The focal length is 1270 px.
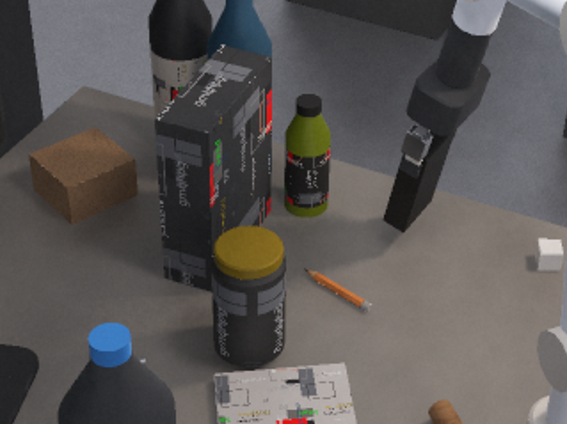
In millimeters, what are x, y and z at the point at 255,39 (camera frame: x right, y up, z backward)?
(-32, 199, -1469)

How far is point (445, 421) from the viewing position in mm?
1260

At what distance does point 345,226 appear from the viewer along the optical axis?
1532mm

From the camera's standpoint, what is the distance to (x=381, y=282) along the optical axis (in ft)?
4.770

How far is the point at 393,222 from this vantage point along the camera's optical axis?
1.468 metres

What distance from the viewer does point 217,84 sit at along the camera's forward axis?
1.371 m

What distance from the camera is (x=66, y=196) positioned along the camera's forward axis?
4.942 ft

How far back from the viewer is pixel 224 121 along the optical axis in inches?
52.54

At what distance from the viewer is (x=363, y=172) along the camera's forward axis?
5.299ft

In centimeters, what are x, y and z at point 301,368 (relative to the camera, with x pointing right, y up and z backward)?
(1.9, -16.3, -133.6)

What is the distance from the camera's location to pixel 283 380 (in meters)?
1.322
